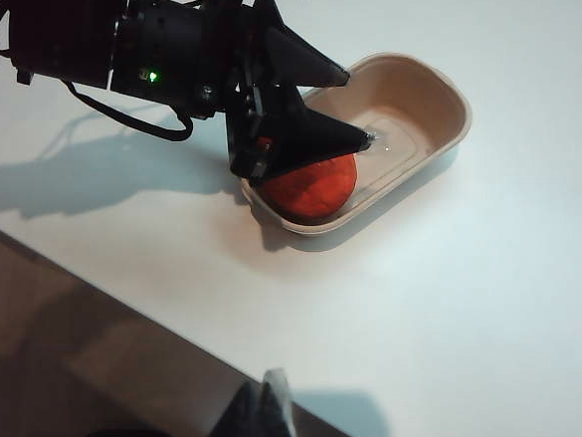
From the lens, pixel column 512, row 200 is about 36.8 cm away.
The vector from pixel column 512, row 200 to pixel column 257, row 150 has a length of 23.8 cm.
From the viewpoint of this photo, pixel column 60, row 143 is 42.9 cm away.
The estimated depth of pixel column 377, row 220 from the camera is 36.8 cm.
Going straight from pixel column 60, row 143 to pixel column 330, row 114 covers 25.3 cm.
